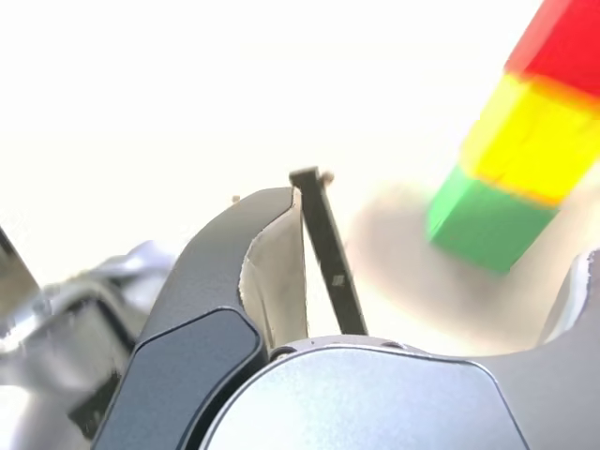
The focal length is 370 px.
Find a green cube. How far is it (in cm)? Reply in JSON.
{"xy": [482, 224], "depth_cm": 16.7}
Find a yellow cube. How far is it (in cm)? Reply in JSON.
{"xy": [532, 144], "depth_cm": 14.3}
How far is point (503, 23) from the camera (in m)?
0.165
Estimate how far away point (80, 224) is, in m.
0.293
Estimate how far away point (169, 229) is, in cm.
27.0
